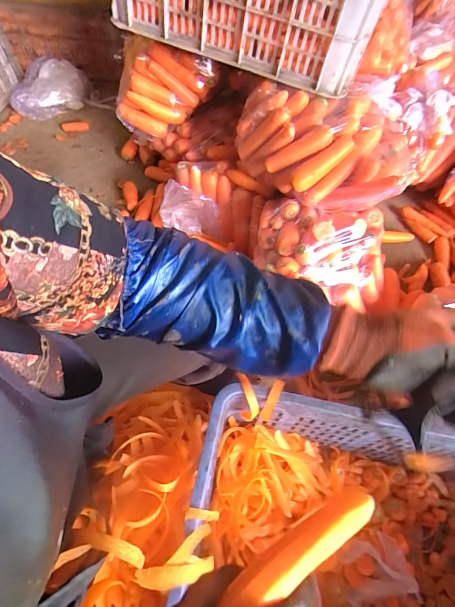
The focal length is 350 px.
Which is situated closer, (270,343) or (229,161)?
(270,343)

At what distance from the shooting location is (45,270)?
0.221m

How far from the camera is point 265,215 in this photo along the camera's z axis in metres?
0.754

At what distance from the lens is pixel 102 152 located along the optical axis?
48.83 inches

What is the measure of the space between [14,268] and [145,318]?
0.117 metres

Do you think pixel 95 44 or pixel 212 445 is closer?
pixel 212 445

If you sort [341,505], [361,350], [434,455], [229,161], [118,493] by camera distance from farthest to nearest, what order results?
1. [229,161]
2. [434,455]
3. [118,493]
4. [361,350]
5. [341,505]

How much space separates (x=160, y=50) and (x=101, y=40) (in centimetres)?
63.4

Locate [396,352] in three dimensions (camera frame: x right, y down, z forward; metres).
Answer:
(0.136, 0.039, 0.280)

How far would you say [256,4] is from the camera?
58.8 cm

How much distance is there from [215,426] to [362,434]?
0.843ft

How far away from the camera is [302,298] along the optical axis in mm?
300

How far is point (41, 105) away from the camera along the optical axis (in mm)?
1289

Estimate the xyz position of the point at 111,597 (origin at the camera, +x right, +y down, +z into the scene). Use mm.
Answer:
(-152, 383, 455)

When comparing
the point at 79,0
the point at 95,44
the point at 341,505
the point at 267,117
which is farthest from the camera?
the point at 95,44

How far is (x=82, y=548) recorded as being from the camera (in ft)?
1.247

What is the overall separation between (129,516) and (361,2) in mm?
808

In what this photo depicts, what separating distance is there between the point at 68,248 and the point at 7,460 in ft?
0.424

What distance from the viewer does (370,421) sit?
0.514 meters

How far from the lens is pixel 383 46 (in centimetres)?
88.1

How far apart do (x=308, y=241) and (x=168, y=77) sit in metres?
0.560

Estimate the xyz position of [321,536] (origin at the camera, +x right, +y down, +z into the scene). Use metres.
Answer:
(0.070, 0.173, 0.258)
